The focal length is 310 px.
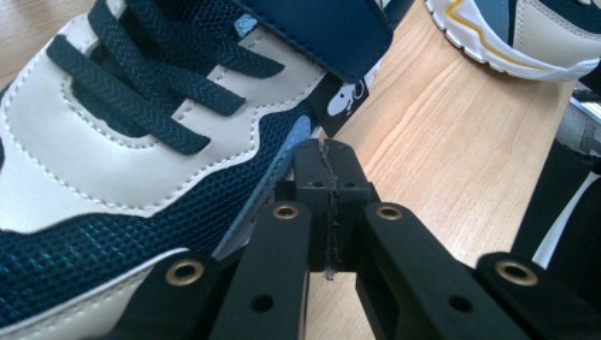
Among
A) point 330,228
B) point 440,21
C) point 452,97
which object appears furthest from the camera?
point 440,21

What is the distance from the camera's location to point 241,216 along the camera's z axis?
4.19 inches

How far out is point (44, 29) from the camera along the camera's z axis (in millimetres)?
142

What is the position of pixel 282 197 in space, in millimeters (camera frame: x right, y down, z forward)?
(-5, 8, 93)

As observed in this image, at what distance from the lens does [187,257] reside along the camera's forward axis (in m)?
0.06

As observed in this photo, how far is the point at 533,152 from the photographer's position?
201mm

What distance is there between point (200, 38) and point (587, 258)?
0.33 metres

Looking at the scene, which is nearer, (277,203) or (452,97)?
(277,203)

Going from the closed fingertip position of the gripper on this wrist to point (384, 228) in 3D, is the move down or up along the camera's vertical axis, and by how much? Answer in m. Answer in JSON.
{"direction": "down", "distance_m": 0.018}

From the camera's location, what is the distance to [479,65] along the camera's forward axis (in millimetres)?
223

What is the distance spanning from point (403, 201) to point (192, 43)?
120 millimetres

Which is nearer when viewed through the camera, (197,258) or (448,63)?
(197,258)

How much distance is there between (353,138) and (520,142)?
0.403 feet

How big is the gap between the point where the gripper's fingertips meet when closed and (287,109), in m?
0.02

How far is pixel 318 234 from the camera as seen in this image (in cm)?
8.5

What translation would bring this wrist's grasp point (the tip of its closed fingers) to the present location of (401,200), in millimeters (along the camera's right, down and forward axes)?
(47, 20, 50)

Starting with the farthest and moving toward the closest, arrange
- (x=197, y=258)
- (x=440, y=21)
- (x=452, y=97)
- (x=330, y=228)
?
1. (x=440, y=21)
2. (x=452, y=97)
3. (x=330, y=228)
4. (x=197, y=258)

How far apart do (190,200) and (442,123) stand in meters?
0.16

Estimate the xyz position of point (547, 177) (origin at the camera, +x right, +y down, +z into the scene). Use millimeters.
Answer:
(235, 7, 289)

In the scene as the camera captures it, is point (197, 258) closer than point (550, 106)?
Yes

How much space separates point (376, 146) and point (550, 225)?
0.686 ft

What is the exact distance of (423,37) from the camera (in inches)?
8.59

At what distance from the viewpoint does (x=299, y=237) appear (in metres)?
0.07

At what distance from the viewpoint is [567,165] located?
12.22 inches

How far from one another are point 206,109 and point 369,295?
7.6 cm

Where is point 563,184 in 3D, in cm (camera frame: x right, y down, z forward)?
(25.3, 1.4, 29.4)

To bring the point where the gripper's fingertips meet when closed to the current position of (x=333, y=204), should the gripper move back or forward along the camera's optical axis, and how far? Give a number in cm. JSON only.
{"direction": "back", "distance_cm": 2.3}
